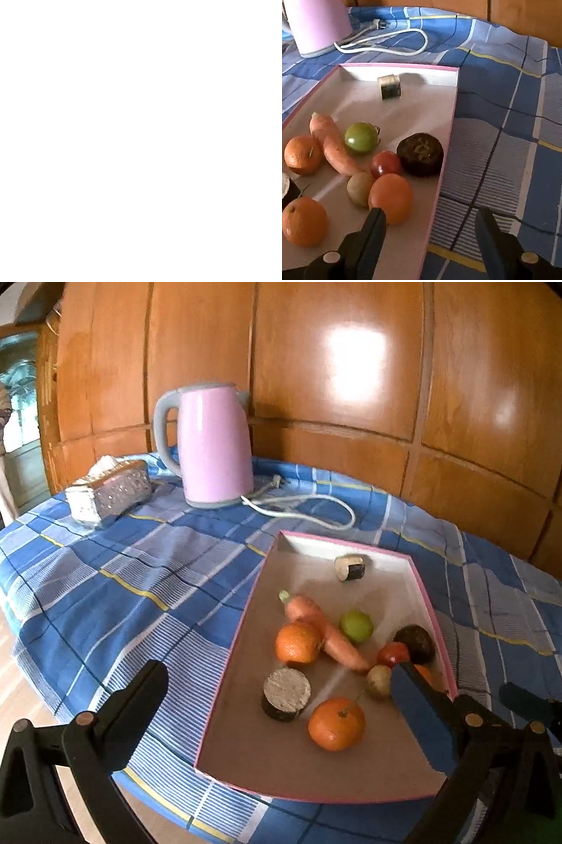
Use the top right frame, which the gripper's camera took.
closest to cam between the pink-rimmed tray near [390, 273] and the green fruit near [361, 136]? the pink-rimmed tray
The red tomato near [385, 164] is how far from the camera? approximately 19.2 cm
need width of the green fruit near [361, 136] approximately 3.4 cm
